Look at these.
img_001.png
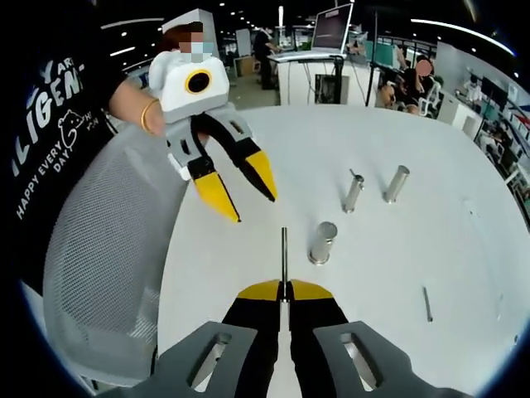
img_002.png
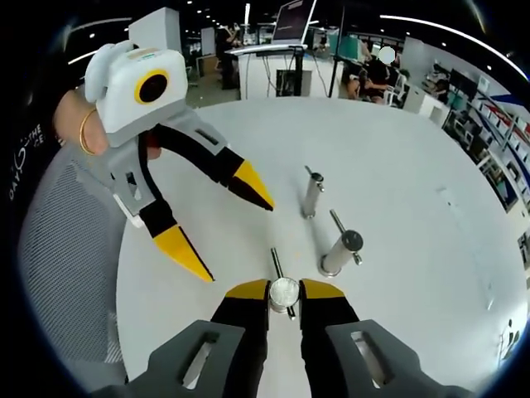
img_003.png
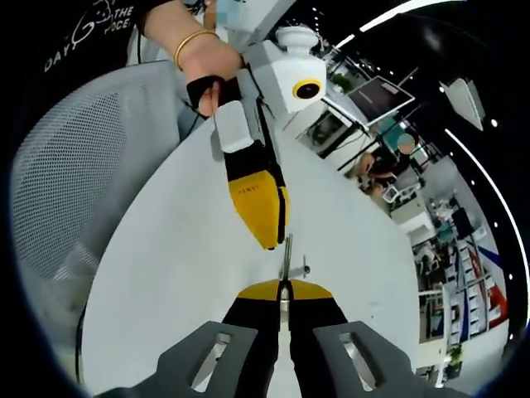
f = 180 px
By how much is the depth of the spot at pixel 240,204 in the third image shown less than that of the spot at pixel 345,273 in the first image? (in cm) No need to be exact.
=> 7 cm
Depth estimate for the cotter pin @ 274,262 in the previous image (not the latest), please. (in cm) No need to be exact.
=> 17 cm
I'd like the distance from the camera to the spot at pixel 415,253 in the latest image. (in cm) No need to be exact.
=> 296 cm
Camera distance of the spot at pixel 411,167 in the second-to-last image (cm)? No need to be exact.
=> 29 cm
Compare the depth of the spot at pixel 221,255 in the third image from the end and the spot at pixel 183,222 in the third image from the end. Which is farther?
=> The spot at pixel 183,222 in the third image from the end
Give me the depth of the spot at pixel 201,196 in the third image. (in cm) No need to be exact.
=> 27 cm
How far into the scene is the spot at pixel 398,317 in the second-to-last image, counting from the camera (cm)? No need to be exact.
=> 13 cm
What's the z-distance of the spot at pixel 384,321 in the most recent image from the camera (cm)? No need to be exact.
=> 37 cm
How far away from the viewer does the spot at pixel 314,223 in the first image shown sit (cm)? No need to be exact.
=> 23 cm
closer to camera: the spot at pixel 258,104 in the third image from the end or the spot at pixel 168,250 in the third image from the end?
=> The spot at pixel 168,250 in the third image from the end
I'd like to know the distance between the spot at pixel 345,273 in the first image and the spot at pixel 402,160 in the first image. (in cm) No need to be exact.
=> 29 cm
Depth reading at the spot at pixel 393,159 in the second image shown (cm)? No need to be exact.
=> 30 cm
